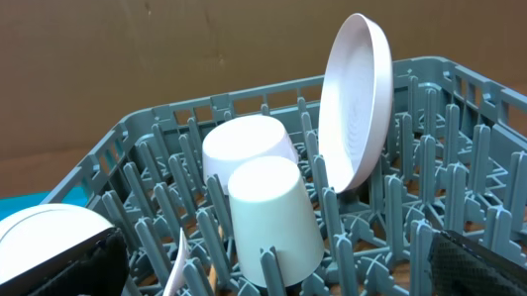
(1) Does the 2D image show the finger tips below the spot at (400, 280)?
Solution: no
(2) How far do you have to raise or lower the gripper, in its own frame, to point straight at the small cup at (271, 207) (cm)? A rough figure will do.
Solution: down 7
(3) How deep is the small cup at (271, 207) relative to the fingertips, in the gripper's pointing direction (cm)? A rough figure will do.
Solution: 11
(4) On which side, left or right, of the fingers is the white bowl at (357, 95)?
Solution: right
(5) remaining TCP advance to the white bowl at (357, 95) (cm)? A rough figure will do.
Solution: 27
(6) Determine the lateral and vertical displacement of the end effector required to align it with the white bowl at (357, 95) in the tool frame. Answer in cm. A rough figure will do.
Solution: right 8; down 4
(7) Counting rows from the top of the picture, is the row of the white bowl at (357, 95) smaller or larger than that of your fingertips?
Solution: smaller
